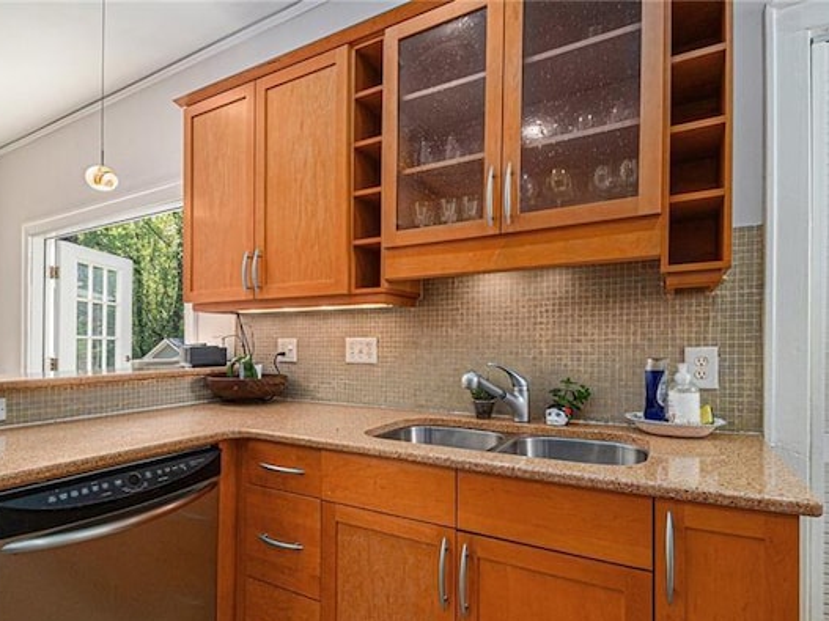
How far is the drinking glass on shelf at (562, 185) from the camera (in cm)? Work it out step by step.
Edge pixels: (555, 167), (566, 204)
Physical size ≈ 11.4 cm
Size in the image = √((566 − 555)² + (204 − 167)²) = 39 px
Focal length ≈ 500 px
Distance = focal length × physical size / size in the image = 500 × 11.4 / 39 = 146.2 cm
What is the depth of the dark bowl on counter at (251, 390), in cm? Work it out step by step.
Edge pixels: (205, 388), (287, 388)
Physical size ≈ 36.0 cm
Size in the image = 287 − 205 = 82 px
Distance = focal length × physical size / size in the image = 500 × 36.0 / 82 = 219.5 cm
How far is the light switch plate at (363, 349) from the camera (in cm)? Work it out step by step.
Edge pixels: (344, 350), (378, 350)
Physical size ≈ 14.7 cm
Size in the image = 378 − 344 = 34 px
Distance = focal length × physical size / size in the image = 500 × 14.7 / 34 = 216.2 cm
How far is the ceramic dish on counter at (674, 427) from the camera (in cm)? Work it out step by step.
Edge pixels: (624, 417), (725, 424)
Physical size ≈ 29.2 cm
Size in the image = √((725 − 624)² + (424 − 417)²) = 101 px
Distance = focal length × physical size / size in the image = 500 × 29.2 / 101 = 144.6 cm
